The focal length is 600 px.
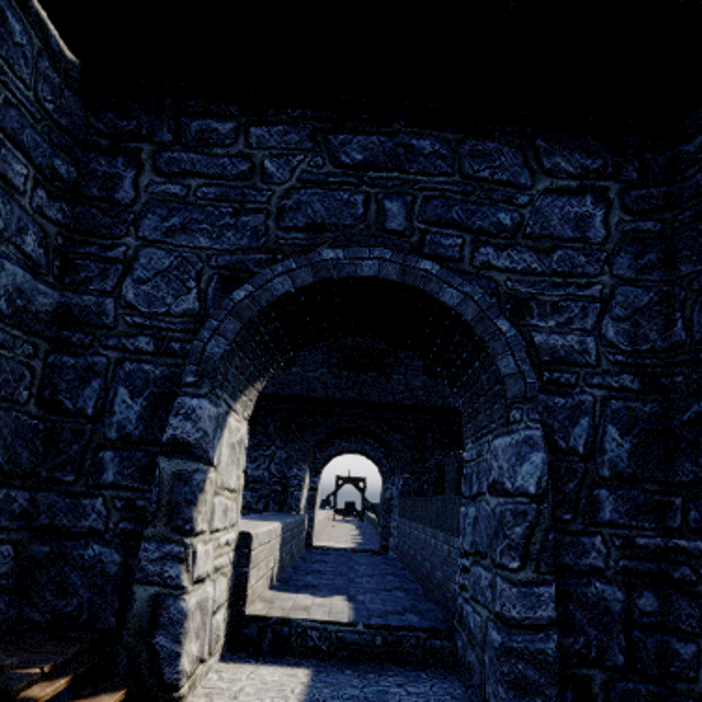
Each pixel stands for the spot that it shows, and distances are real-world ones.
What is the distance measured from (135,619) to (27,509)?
1.40 m

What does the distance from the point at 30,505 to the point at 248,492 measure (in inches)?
475

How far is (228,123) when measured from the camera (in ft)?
20.9

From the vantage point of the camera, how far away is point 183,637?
4.99 metres

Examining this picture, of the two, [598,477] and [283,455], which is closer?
[598,477]

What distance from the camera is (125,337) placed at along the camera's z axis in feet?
19.1

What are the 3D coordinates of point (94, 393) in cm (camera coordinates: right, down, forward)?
(-244, 44, 569)

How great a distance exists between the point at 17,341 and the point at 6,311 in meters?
0.29

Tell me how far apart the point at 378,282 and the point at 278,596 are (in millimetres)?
5204

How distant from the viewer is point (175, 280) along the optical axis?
19.6 feet

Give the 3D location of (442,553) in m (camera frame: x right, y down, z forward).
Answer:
(1.37, 3.08, 8.61)

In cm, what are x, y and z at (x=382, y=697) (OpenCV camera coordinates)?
(32, 355, 565)

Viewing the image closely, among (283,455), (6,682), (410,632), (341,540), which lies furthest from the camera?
(341,540)

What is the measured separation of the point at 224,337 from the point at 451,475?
771 centimetres

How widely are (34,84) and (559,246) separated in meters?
4.96

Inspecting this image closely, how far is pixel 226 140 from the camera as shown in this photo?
6334mm

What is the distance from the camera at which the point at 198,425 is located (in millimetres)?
5397

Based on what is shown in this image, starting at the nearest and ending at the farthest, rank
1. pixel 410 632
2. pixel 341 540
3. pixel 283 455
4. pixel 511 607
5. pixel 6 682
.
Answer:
pixel 6 682
pixel 511 607
pixel 410 632
pixel 283 455
pixel 341 540

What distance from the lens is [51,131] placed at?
19.1 feet

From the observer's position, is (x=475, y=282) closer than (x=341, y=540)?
Yes

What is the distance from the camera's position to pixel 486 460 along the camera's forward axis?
6.19 meters

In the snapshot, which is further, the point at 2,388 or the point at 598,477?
the point at 598,477

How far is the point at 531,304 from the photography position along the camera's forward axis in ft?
19.4
